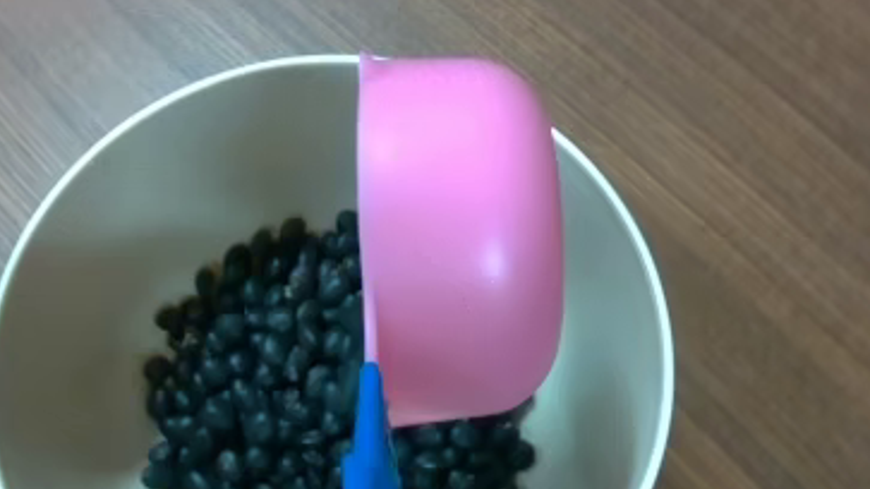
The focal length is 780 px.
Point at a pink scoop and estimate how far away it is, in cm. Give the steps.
Location: (458, 197)
Edge pixels: (363, 240), (562, 240)
Size in pixels = 562 - 363 = 199 px
Physical size ≈ 3.3 cm
Distance from the camera = focal length * physical size / size in pixels = 780 * 3.3 / 199 = 12.9 cm
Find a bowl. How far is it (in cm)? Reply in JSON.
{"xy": [231, 159], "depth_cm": 23.4}
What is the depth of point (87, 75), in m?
0.342
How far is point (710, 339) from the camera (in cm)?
29.3
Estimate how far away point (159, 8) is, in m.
0.353
